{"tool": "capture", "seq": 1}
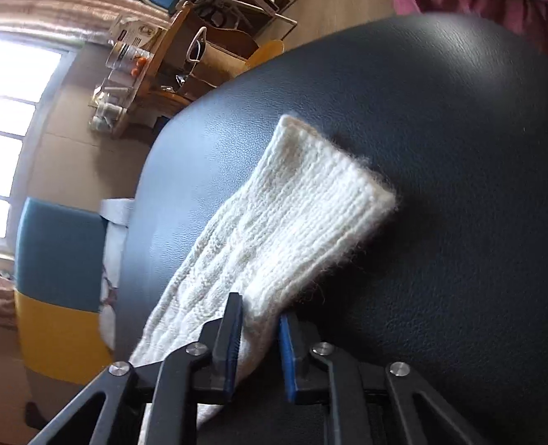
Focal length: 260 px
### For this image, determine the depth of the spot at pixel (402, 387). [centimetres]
5.5 cm.

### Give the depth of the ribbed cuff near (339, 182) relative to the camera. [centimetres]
11.4 cm.

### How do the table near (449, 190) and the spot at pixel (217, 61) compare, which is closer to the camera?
The table near (449, 190).

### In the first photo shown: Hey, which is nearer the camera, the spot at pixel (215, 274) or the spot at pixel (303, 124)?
The spot at pixel (303, 124).

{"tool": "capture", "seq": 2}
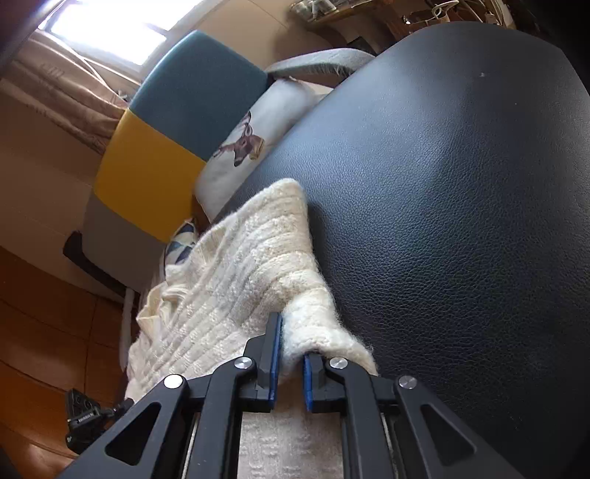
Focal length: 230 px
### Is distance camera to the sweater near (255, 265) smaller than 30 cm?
Yep.

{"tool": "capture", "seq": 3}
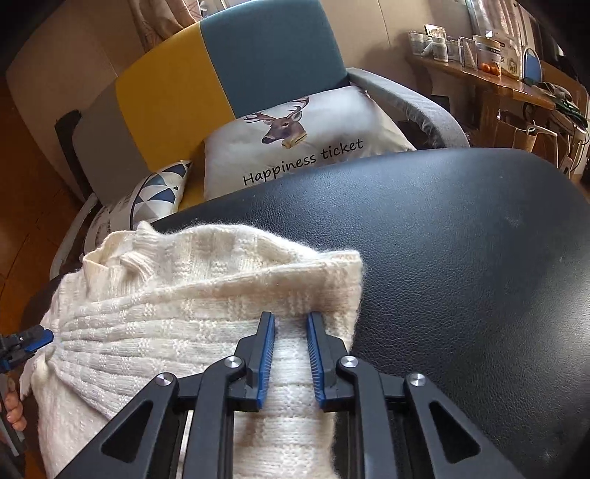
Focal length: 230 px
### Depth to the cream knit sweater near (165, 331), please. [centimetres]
14.1 cm.

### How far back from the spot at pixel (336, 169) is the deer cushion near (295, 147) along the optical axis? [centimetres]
23.7 cm.

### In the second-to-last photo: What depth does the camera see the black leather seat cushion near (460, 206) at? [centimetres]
9.0 cm.

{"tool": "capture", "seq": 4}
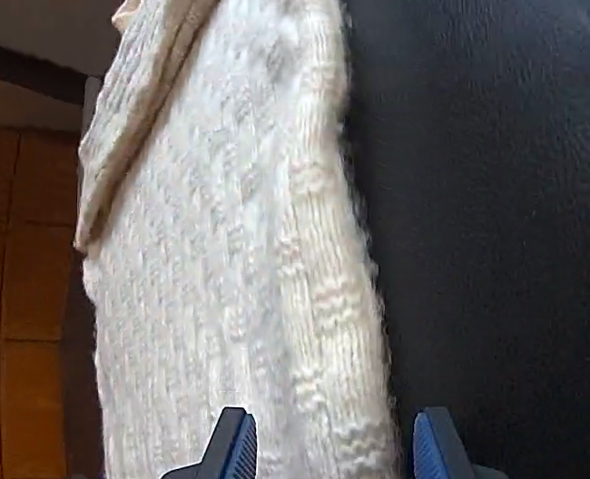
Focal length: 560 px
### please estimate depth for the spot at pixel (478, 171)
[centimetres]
12.6 cm.

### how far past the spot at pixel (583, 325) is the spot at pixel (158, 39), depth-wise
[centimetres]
24.9 cm.

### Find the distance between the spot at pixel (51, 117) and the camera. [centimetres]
171.4 cm.

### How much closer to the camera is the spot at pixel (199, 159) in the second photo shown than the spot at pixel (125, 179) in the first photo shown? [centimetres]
38.6 cm.

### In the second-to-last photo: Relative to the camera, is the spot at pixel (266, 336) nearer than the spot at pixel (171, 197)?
Yep.

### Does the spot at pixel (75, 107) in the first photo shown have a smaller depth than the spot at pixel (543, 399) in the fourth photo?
Nope.

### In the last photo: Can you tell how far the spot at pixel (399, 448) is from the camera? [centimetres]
14.0 cm.

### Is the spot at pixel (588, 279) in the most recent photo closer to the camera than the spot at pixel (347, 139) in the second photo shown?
Yep.

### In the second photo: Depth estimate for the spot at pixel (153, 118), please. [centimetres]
56.7 cm.

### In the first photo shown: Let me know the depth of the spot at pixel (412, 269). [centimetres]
9.0 cm.

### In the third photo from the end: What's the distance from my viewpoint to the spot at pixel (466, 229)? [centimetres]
8.5 cm.

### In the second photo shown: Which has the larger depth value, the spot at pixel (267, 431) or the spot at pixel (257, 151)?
The spot at pixel (257, 151).

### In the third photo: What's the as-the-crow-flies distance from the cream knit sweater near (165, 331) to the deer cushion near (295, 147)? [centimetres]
44.4 cm.

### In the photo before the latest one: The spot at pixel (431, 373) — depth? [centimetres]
9.5 cm.

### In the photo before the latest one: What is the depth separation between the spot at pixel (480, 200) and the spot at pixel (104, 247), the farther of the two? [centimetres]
8.6 cm.

